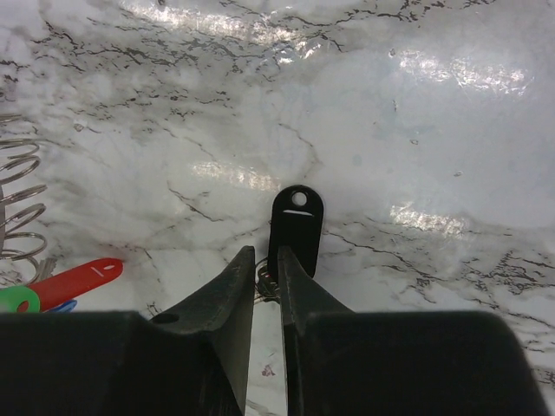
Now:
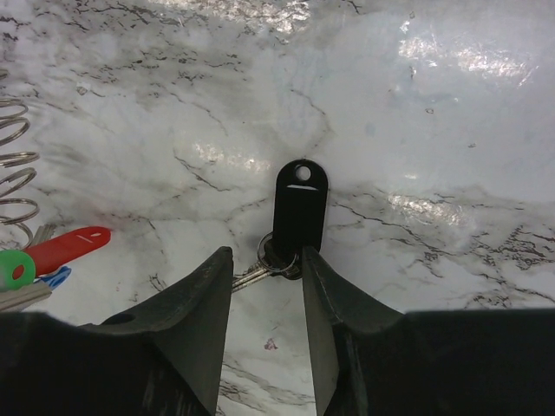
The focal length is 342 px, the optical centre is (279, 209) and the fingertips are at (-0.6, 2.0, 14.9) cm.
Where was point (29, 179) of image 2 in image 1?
[38, 214]
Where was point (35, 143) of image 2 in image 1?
[36, 178]
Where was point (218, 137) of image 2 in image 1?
[210, 169]
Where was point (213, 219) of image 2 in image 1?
[208, 249]
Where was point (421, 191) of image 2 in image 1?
[410, 218]
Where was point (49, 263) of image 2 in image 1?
[56, 297]
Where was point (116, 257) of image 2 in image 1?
[114, 286]
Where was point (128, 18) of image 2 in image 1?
[122, 59]
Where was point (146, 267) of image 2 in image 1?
[144, 295]
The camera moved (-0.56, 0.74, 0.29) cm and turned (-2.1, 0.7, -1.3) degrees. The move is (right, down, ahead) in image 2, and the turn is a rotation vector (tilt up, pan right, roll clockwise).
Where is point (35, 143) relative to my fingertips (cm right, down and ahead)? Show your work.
Match in image 1: (36, 178)
Lens distortion: too large to triangulate
Depth by eye ≈ 16.6 cm
Right of the camera ≈ -12.1 cm
Down from the camera ≈ -3.3 cm
From the fingertips = (right, down, depth) - fingertips = (-12.1, -3.3, 16.6) - (-0.6, 2.0, 14.9) = (-11.5, -5.3, 1.7) cm
Is that point where the fingertips would close? no
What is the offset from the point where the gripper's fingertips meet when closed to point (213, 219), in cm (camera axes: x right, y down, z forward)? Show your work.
Match in image 1: (208, 249)
Lens distortion: small
Corrected for the turn = (208, 249) rotated by (2.1, -0.7, 1.3) degrees = (203, 235)
Shift in y = 235 - 219 = 16 px
Pixels from centre = 235 - 209 = 26 px
Depth = (focal length × move down - pixels from centre × move ahead) / shift = (342 × 0.74 - 26 × 0.29) / 16 = (253.08 - 7.54) / 16 = 245.54 / 16 = 15.3 cm
Right of the camera = (x - centre x) × depth / focal length = (213 - 279) × 15.3 / 342 = -3.0 cm
Down from the camera = (y - centre y) × depth / focal length = (219 - 209) × 15.3 / 342 = 0.4 cm
From the fingertips = (right, down, depth) - fingertips = (-3.0, 0.4, 15.3) - (-0.6, 2.0, 14.9) = (-2.4, -1.6, 0.4) cm
Is that point where the fingertips would close? maybe
